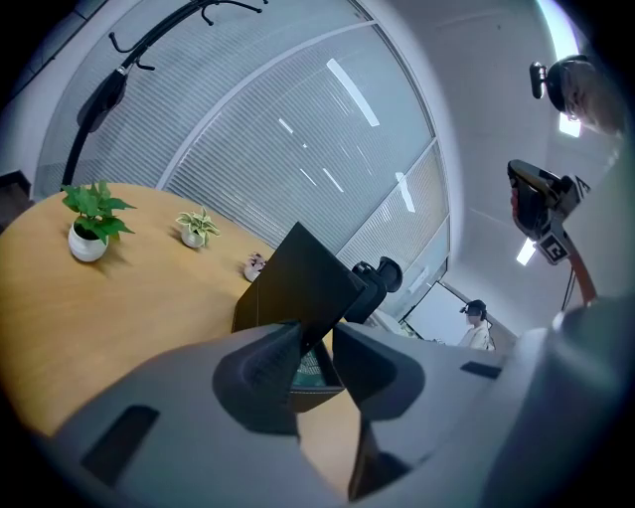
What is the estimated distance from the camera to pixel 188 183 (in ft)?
1.693

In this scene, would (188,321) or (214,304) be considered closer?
(188,321)

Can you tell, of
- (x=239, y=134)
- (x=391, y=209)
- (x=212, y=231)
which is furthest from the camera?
(x=391, y=209)

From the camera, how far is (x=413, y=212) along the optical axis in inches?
47.78

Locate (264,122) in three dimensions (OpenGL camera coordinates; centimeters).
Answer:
(-23.6, 59.5, -52.4)

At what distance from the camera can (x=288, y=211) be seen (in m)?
0.785

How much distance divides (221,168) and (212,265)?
0.521 meters

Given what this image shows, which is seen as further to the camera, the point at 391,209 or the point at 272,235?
the point at 391,209

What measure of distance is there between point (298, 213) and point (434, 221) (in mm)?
1628

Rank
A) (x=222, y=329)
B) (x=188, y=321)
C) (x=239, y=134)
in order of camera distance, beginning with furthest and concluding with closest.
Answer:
1. (x=239, y=134)
2. (x=222, y=329)
3. (x=188, y=321)

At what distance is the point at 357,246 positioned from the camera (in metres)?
1.088

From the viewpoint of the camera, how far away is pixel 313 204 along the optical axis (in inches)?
32.42

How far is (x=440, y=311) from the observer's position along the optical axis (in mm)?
1901

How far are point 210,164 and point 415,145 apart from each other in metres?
1.381

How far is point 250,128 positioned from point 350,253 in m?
0.963

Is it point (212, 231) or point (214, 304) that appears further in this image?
point (212, 231)

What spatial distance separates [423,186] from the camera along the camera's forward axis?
1.120 meters

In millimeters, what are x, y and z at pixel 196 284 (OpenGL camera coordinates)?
(-222, -57, -226)

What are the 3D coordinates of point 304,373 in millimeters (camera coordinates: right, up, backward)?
(-15, -147, -154)

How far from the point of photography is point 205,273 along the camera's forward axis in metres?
0.268

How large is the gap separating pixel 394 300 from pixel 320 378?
2.157 meters

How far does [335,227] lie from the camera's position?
3.150ft

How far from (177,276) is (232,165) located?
1.952 ft
